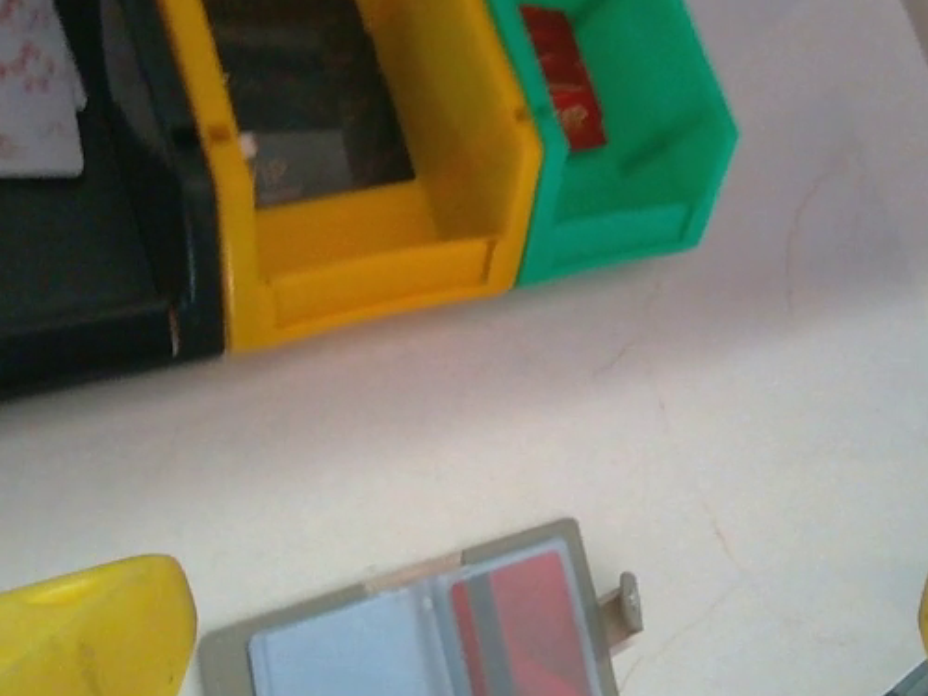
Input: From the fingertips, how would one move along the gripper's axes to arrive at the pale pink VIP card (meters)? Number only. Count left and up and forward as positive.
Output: 0.188, 0.033, 0.191
